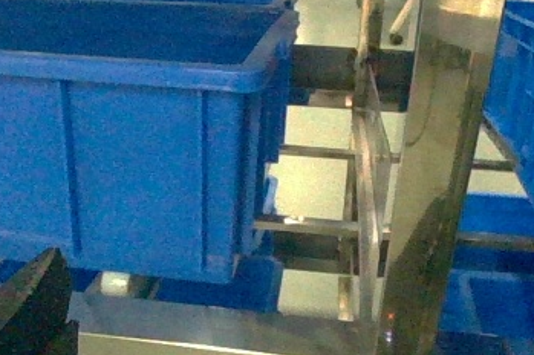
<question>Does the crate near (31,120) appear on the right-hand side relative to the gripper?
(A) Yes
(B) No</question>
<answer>(B) No</answer>
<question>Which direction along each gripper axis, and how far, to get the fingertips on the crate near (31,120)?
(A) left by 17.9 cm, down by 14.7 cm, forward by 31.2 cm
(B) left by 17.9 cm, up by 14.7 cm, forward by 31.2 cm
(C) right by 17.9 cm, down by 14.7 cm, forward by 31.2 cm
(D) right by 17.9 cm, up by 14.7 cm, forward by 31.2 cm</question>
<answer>(A) left by 17.9 cm, down by 14.7 cm, forward by 31.2 cm</answer>
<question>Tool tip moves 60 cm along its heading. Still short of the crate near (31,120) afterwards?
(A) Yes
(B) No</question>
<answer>(B) No</answer>
